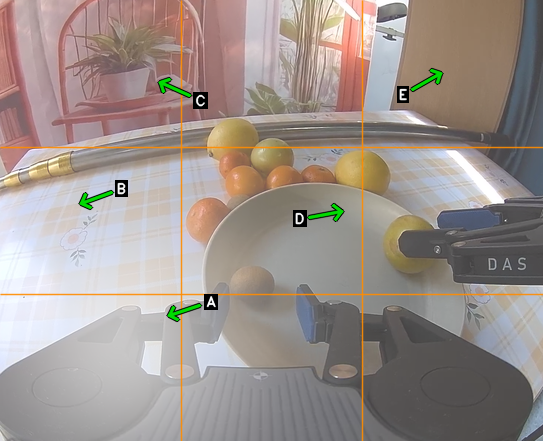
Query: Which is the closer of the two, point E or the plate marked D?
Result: the plate marked D
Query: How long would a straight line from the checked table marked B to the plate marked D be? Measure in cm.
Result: 27.9 cm
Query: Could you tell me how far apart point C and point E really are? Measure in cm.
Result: 73.9 cm
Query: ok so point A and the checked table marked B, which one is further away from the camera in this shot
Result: the checked table marked B
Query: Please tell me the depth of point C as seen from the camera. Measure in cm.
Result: 63.3 cm
